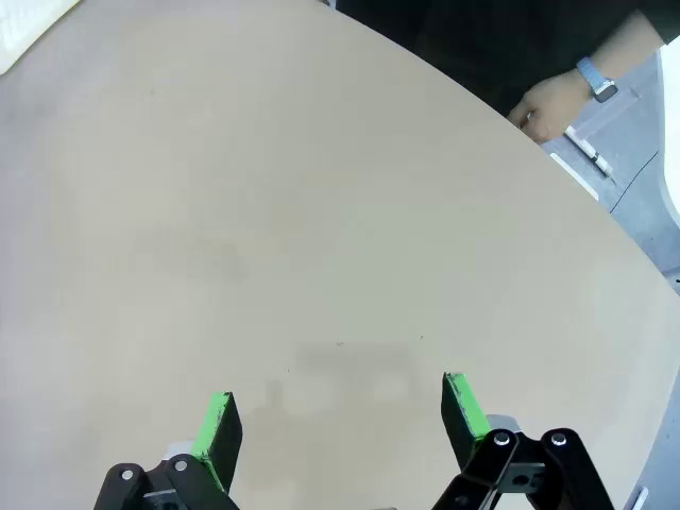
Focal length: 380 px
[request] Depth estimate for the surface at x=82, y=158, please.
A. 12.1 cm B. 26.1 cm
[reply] B
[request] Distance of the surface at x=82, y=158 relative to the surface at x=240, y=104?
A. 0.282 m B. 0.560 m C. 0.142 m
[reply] C
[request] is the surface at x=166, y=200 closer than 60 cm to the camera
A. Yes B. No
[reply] A
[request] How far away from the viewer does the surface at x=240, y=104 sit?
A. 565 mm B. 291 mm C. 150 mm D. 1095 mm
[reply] B
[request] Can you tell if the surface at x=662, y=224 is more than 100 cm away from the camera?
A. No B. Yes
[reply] B
